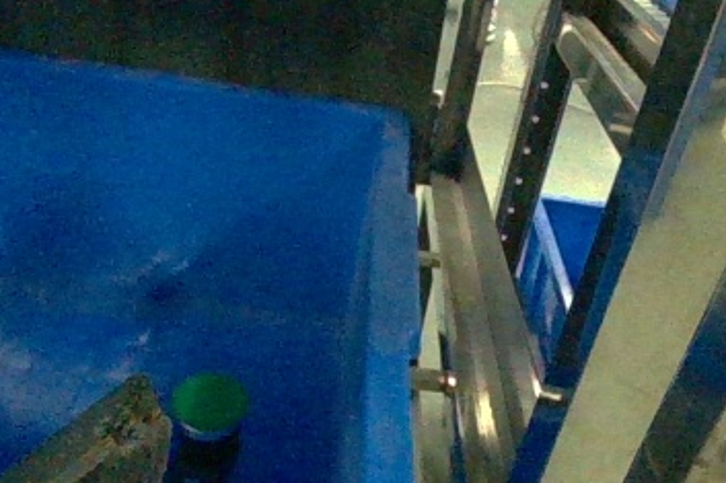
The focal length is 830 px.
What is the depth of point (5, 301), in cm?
56.3
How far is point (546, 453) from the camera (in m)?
0.366
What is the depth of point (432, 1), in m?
0.515
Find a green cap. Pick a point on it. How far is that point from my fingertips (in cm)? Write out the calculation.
Where the fingertips would meet: at (502, 400), depth ≈ 10.1 cm
Green cap: at (212, 401), depth ≈ 41.2 cm
Ahead = object depth - fingertip depth = 41.2 - 10.1 = 31.1 cm
Right of the fingertips ≈ -11.7 cm
Down from the fingertips ≈ 7.1 cm
Total distance = sqrt(ahead^2 + right^2 + down^2) = sqrt(31.1^2 + (-11.7)^2 + 7.1^2) = 34.0 cm
